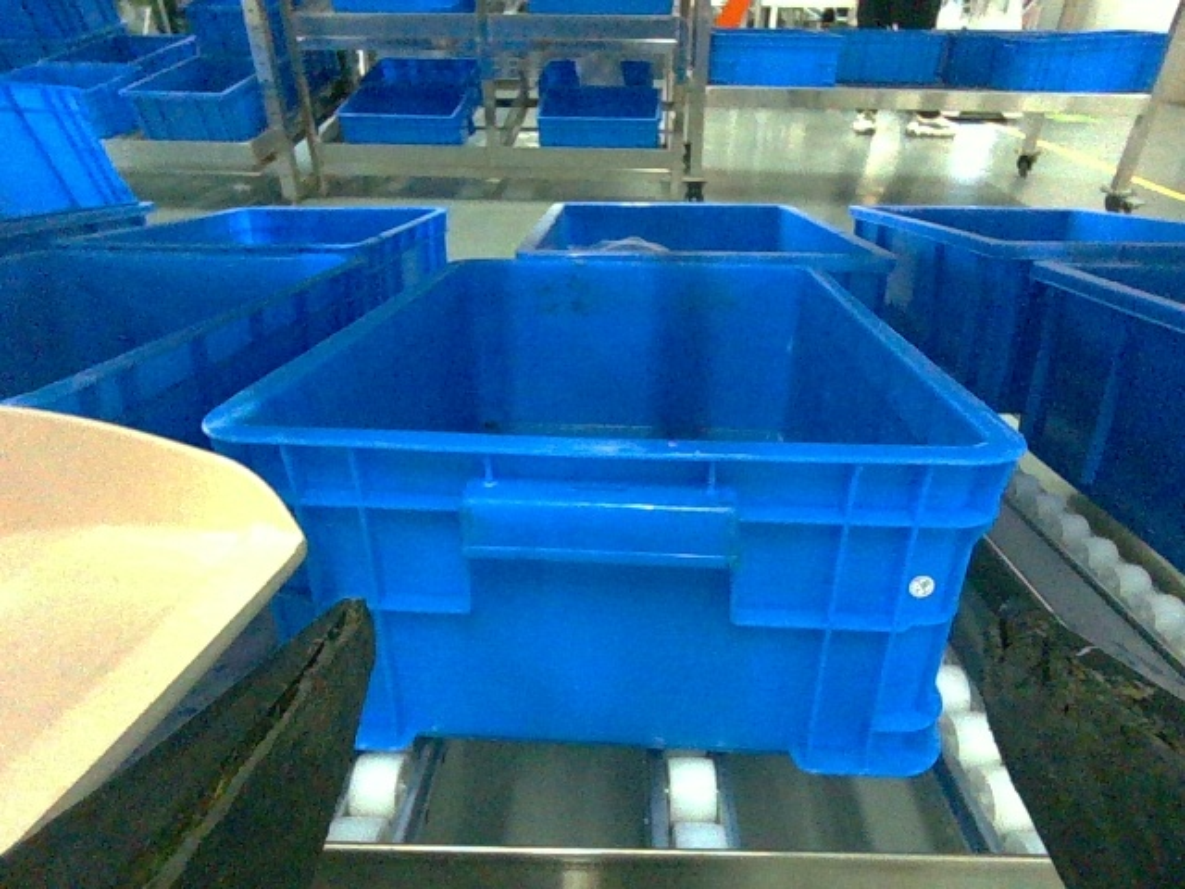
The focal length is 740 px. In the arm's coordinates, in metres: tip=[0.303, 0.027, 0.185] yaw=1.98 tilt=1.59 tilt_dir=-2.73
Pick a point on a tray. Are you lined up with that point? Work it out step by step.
Tray: pixel (112, 593)
Going straight down, the gripper lands: below the picture
Offset right in the picture ≈ -0.184 m
Offset up in the picture ≈ 0.121 m
Picture right, in the arm's axes = (cos(yaw), sin(yaw)) = (cos(1.98), sin(1.98)) = (-0.398, 0.917)
Picture up, in the arm's axes = (-sin(yaw), cos(yaw)) = (-0.917, -0.398)
Move = offset right × picture right + offset up × picture up = -0.184 × (-0.398, 0.917) + 0.121 × (-0.917, -0.398) = (-0.038, -0.217) m
New position = tip + move = (0.303, 0.027) + (-0.038, -0.217) = (0.265, -0.190) m
Length of the move = √((-0.038)² + (-0.217)²) = 0.220 m
Lined up (within 0.02 m)? 0.220 ≥ 0.02, so no
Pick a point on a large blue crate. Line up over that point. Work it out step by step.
Large blue crate: pixel (630, 502)
Going straight down, the gripper lands: below the picture
Offset right in the picture ≈ -0.004 m
Offset up in the picture ≈ 0.150 m
Picture right, in the arm's axes = (cos(yaw), sin(yaw)) = (cos(1.98), sin(1.98)) = (-0.398, 0.917)
Picture up, in the arm's axes = (-sin(yaw), cos(yaw)) = (-0.917, -0.398)
Move = offset right × picture right + offset up × picture up = -0.004 × (-0.398, 0.917) + 0.150 × (-0.917, -0.398) = (-0.136, -0.063) m
New position = tip + move = (0.303, 0.027) + (-0.136, -0.063) = (0.167, -0.036) m
Length of the move = √((-0.136)² + (-0.063)²) = 0.150 m
Lined up to begin with (within 0.02 m)? 0.150 ≥ 0.02, so no
